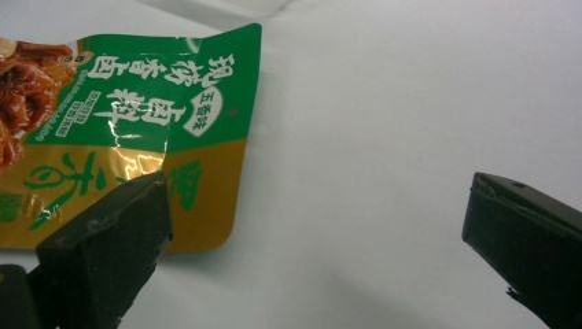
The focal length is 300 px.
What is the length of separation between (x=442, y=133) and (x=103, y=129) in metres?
0.21

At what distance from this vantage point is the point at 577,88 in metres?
0.22

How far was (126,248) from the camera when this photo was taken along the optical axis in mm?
67

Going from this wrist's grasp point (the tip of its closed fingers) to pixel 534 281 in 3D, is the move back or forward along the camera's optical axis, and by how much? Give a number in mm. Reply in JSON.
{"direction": "back", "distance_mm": 46}

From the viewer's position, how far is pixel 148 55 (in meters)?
0.21

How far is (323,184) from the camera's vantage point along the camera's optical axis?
17.3 cm

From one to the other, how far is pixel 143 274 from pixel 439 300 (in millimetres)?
129

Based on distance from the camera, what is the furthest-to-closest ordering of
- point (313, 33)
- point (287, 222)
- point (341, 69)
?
point (313, 33) → point (341, 69) → point (287, 222)

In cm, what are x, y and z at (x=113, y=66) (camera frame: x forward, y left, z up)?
(20.7, 12.4, 6.8)

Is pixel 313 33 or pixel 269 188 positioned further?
pixel 313 33

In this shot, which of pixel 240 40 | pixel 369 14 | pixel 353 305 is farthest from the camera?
pixel 369 14

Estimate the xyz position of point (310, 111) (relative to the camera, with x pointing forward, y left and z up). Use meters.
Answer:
(0.207, -0.014, 0.036)

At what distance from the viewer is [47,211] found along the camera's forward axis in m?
0.15

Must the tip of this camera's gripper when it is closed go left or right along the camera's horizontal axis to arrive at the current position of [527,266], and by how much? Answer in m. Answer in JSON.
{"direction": "right", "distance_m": 0.045}

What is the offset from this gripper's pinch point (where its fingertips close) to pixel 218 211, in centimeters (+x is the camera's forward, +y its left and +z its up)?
(2.7, 4.2, -1.6)

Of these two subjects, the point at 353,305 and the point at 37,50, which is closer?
the point at 353,305

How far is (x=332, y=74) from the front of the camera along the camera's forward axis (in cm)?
23.0

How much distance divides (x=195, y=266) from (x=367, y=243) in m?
0.09

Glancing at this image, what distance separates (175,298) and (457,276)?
0.14m

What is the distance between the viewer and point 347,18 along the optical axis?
0.919 ft

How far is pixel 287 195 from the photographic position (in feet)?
0.56

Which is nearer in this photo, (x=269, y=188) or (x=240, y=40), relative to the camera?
(x=269, y=188)

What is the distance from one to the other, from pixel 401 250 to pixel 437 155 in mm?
70

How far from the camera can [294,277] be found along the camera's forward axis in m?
0.14

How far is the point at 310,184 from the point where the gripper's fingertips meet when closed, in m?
0.06

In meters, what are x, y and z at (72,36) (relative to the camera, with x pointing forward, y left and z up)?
(0.262, 0.194, 0.114)

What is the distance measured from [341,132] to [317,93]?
0.04m
